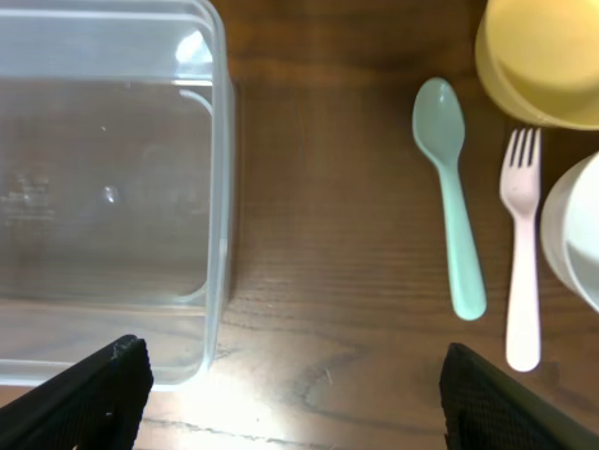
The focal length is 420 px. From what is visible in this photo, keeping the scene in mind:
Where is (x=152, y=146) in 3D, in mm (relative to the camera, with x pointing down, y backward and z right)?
(-54, -284, -102)

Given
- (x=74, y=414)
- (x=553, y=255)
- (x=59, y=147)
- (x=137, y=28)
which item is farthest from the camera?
(x=59, y=147)

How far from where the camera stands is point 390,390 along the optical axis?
0.29 meters

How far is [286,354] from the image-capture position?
0.29m

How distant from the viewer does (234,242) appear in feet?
0.94

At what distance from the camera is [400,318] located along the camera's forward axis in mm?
287

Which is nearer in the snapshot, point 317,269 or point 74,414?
point 74,414

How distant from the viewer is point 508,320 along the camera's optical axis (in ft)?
0.93

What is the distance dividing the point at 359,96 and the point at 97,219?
7.88 inches

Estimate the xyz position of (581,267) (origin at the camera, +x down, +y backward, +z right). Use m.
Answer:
(0.028, -0.277, 0.187)

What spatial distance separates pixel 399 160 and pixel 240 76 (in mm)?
122

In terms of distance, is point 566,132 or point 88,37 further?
point 566,132

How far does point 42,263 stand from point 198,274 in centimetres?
11.2

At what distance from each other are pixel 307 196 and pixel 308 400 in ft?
0.47

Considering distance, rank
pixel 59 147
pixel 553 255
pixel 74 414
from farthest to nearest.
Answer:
pixel 59 147 > pixel 553 255 > pixel 74 414

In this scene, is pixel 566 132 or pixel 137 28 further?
pixel 566 132

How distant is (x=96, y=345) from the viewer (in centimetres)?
29.0

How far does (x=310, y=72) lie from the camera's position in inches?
11.06

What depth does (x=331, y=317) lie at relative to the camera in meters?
0.29

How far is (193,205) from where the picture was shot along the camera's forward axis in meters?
0.29

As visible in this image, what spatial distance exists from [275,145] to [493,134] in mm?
148

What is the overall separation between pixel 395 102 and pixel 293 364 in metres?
0.19

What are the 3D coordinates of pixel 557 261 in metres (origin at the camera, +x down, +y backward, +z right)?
(0.022, -0.258, 0.159)
